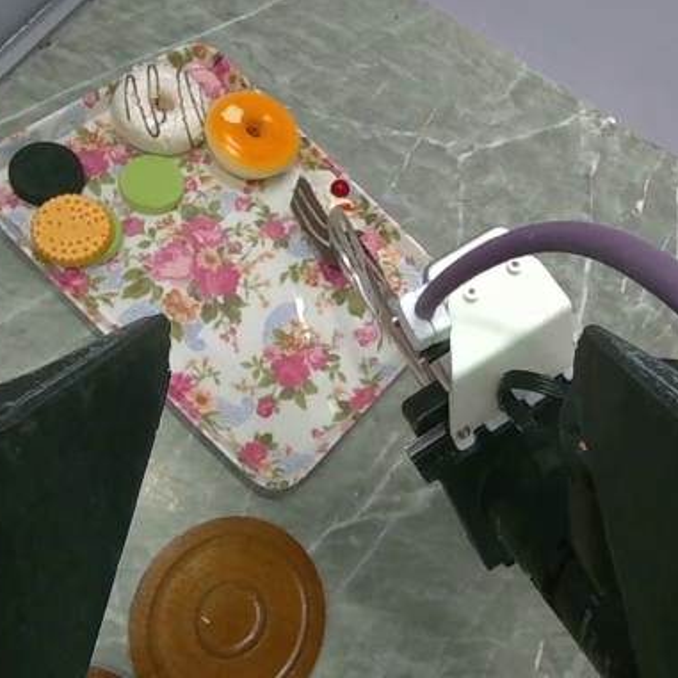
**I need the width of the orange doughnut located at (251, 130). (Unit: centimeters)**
Somewhere near 6.4 centimeters.

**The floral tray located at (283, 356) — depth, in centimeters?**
It's about 47.6 centimeters away.

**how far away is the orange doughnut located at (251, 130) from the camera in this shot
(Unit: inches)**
The depth is 20.4 inches.

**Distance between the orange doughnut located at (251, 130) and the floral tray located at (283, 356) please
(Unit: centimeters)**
Roughly 17.0 centimeters in a straight line.

